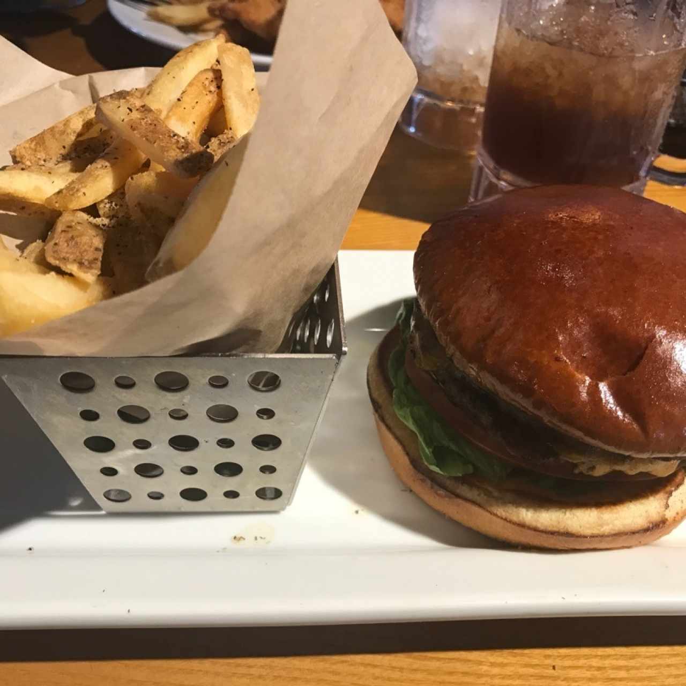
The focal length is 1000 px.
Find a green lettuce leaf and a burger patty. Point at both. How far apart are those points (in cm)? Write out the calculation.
Green lettuce leaf: pixel (432, 424), depth ≈ 37.9 cm
Burger patty: pixel (511, 420), depth ≈ 36.4 cm
Difference across the image ≈ 2.7 cm
Depth difference = 37.9 − 36.4 = 1.5 cm
Total distance = √(difference across the image² + depth difference²) = √(2.7² + 1.5²) = 3.1 cm
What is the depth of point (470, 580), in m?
0.338
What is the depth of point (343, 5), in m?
0.296
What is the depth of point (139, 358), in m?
0.298
